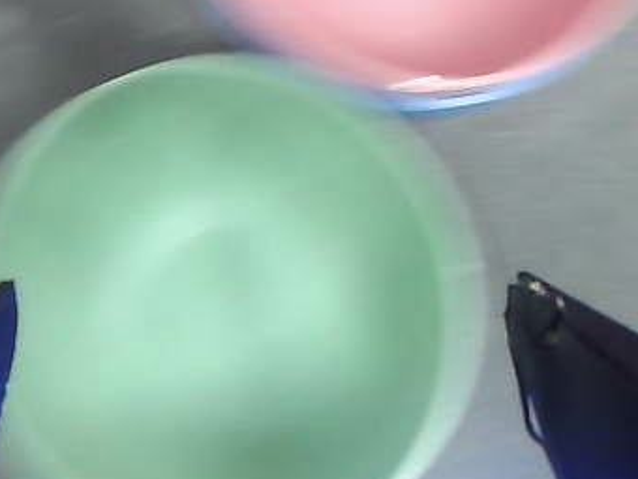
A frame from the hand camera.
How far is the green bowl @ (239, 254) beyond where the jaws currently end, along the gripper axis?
0.168 m.
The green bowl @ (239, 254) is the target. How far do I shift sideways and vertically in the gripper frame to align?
0.009 m left, then 0.083 m down.
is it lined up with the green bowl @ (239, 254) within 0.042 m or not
No.
